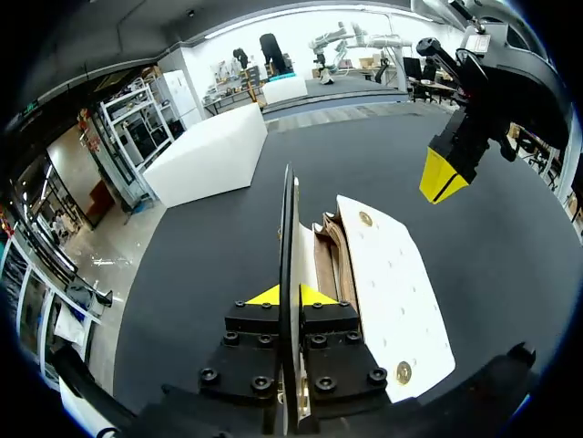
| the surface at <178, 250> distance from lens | 38.4 cm |
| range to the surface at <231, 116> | 56.7 cm |
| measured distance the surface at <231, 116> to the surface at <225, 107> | 518.5 cm |
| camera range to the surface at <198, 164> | 43.6 cm |
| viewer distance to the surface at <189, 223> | 44.5 cm |
